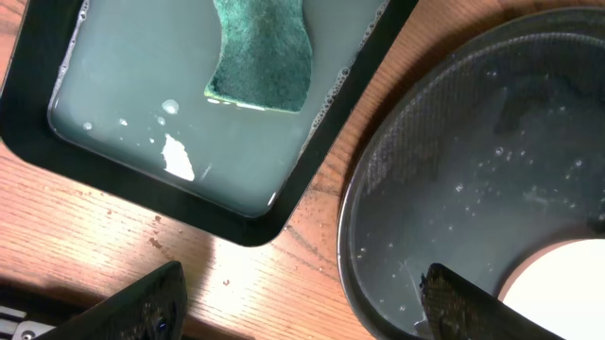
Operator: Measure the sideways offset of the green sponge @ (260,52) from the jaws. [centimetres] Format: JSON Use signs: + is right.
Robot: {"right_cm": -2.8}
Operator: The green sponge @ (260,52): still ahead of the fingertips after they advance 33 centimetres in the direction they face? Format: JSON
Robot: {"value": false}
